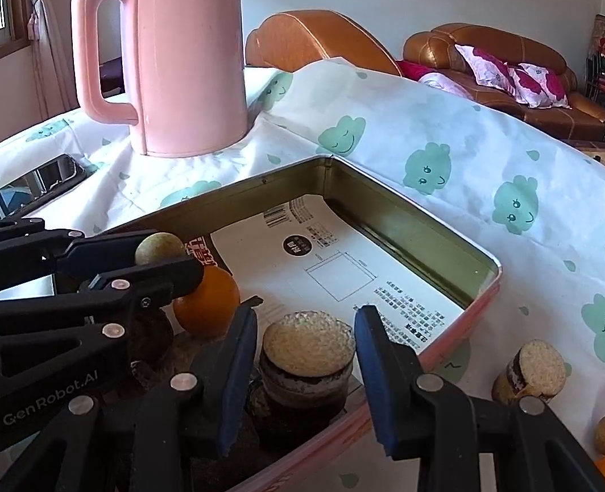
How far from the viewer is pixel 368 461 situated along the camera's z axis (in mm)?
131

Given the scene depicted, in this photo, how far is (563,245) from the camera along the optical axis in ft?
0.80

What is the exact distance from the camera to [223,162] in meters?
0.31

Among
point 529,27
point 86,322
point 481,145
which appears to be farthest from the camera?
point 529,27

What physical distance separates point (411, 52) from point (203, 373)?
2649 mm

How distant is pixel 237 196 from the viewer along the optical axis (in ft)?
0.70

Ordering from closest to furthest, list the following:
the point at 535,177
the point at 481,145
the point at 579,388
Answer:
the point at 579,388 → the point at 535,177 → the point at 481,145

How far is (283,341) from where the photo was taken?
0.342ft

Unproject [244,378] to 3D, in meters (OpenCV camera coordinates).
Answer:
(-0.016, 0.038, 0.094)

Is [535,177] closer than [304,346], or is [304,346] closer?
[304,346]

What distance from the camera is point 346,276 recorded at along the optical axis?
0.706 ft

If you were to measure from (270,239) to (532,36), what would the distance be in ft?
11.87

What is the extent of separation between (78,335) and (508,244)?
0.28 meters

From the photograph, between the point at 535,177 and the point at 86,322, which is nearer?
the point at 86,322

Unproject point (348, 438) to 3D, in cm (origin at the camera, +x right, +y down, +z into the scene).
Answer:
(1.8, 7.4, 11.9)

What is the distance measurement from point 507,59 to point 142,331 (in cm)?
300.6

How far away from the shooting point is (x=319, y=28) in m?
1.11

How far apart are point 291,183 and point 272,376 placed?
0.16 metres

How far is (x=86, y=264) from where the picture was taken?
136 mm

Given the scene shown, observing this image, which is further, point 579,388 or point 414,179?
point 414,179

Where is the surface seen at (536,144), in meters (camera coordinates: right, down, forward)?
(0.226, -0.095, 0.271)

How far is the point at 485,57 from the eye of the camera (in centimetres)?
187.8

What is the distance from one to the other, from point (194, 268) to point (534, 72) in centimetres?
303.7
